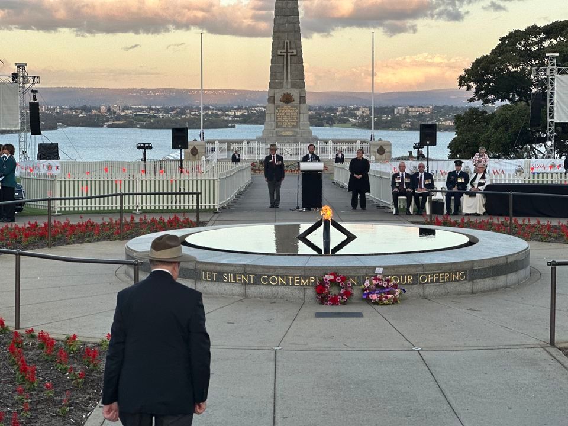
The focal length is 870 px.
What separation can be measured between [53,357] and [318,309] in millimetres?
3563

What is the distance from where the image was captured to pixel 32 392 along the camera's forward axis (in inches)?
283

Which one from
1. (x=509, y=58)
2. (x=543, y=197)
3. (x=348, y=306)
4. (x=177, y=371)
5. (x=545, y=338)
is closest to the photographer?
(x=177, y=371)

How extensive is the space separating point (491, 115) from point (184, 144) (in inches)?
1431

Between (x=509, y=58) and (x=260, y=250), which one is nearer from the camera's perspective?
(x=260, y=250)

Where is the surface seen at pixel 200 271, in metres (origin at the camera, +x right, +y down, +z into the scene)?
(-1.11, 0.78, 11.70)

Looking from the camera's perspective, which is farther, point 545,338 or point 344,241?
point 344,241

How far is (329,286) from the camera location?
1097 centimetres

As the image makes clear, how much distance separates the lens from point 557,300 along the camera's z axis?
11.2m

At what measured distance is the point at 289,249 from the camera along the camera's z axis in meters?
13.1

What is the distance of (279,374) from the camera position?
25.5 ft

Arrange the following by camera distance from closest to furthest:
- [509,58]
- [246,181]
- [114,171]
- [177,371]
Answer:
1. [177,371]
2. [114,171]
3. [246,181]
4. [509,58]

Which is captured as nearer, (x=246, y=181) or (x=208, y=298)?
(x=208, y=298)

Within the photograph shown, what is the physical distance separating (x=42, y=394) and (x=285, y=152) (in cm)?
5049

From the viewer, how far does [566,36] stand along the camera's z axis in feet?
199

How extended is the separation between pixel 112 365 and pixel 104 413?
11.0 inches

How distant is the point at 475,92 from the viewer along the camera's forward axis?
2491 inches

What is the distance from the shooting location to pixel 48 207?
1609 centimetres

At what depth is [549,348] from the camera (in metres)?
8.73

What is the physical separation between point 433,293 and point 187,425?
23.2 feet

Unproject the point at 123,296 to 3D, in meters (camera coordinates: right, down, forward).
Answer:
(-0.91, 0.47, 4.96)

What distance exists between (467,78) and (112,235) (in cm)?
4911

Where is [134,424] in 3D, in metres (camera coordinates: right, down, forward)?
(-0.83, 1.17, 4.85)
